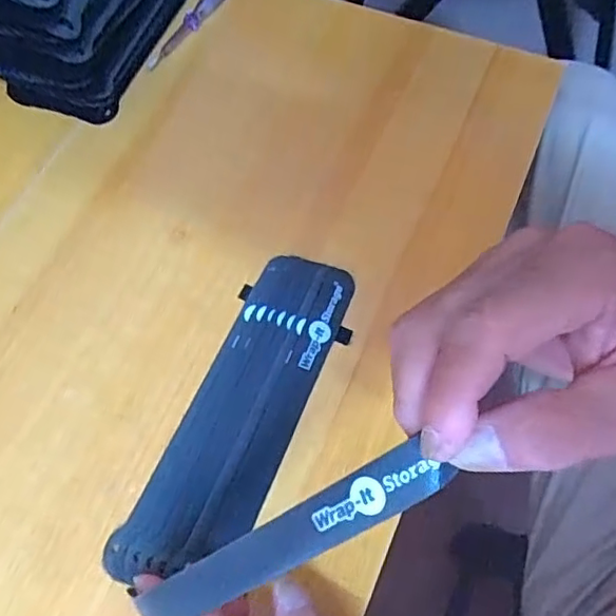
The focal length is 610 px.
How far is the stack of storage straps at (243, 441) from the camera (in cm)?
33.5
